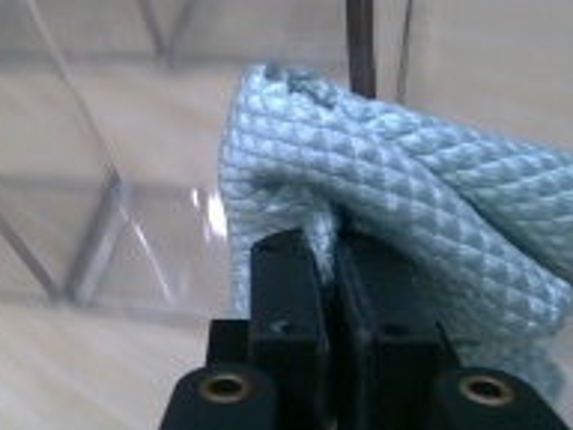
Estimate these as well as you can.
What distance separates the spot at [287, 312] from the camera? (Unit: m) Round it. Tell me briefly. Estimated at 0.08 m.
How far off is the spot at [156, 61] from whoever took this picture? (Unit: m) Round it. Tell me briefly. Its depth is about 0.24 m.
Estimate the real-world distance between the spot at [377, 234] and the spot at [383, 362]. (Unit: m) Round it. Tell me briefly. It's about 0.03 m.
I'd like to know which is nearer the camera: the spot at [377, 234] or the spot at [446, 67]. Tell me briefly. That would be the spot at [377, 234].
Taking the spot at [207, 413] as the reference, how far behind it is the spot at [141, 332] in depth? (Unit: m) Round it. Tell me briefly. About 0.10 m further away.
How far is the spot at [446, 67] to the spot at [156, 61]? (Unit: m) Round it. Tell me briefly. My estimate is 0.10 m.
